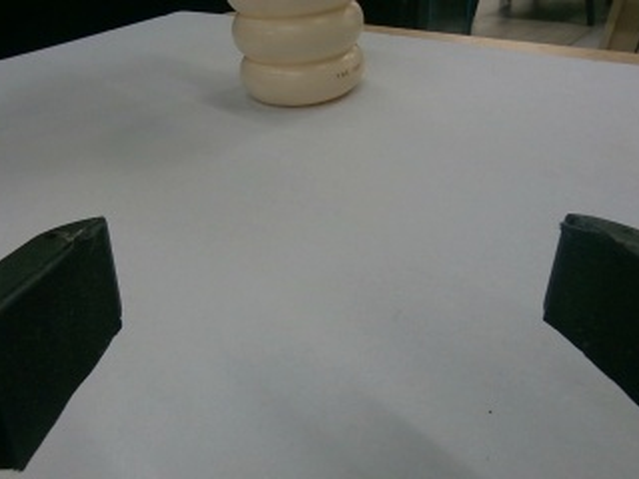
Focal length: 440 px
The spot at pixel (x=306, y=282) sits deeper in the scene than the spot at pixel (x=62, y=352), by 0.12 meters.
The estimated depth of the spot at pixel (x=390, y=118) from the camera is 0.31 meters.
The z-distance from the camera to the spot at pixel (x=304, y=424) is 0.14 meters.
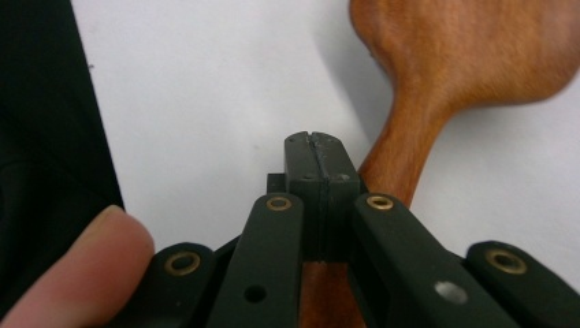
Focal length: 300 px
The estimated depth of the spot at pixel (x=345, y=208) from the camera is 0.08 meters.
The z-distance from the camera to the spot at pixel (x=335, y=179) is 0.08 meters.
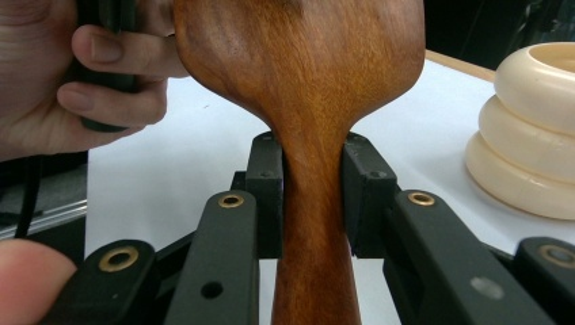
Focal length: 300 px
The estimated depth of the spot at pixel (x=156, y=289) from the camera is 0.06 meters.
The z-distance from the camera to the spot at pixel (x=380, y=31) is 0.10 meters.
